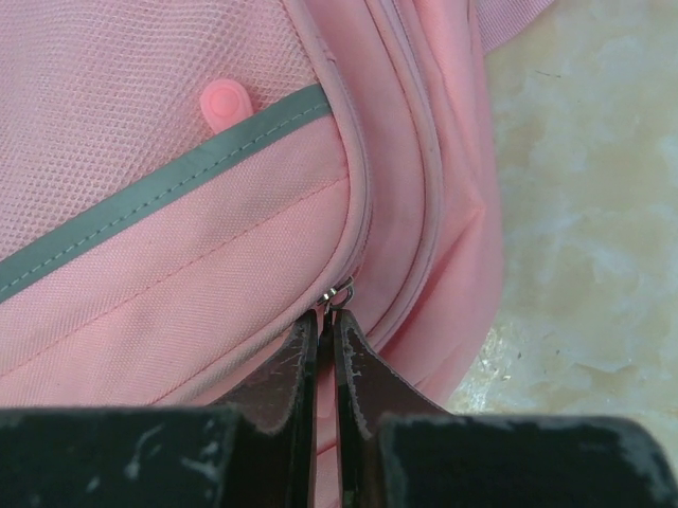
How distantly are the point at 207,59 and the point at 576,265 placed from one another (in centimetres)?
18.8

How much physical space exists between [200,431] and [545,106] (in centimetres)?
23.8

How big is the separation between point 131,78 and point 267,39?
0.041 metres

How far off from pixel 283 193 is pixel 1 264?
0.089m

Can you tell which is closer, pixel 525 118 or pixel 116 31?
pixel 116 31

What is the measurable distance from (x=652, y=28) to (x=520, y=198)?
10.3 centimetres

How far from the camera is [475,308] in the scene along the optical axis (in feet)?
0.644

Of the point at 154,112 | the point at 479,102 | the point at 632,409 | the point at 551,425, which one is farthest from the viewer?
the point at 632,409

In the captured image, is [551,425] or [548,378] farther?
[548,378]

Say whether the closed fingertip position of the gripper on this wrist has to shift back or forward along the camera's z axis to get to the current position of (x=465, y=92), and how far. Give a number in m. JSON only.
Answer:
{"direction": "forward", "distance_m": 0.027}

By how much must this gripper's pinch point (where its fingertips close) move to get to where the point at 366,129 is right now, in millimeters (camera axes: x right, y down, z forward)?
(12, -63, 5)

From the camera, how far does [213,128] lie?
132mm

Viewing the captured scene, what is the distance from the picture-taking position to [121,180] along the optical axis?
0.444 feet

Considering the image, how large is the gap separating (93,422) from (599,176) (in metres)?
0.242

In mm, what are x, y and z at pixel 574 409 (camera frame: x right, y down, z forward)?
(114, 75, 219)

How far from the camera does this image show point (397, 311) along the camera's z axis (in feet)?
0.573

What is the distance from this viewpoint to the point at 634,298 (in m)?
0.217

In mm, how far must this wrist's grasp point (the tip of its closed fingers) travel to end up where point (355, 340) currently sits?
36

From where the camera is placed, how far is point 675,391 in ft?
0.701

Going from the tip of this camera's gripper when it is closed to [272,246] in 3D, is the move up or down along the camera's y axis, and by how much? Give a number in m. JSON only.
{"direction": "up", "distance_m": 0.024}

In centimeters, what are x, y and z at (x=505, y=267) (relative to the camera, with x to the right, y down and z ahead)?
(8.2, 0.7, 22.5)

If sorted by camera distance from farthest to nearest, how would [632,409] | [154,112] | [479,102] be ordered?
[632,409], [479,102], [154,112]

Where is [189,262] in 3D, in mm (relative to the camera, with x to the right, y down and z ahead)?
(-45, 3, 138)

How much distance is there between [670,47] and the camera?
218mm

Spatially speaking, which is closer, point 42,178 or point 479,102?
point 42,178

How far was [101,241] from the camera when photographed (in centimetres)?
13.7

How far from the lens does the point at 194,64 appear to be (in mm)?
132
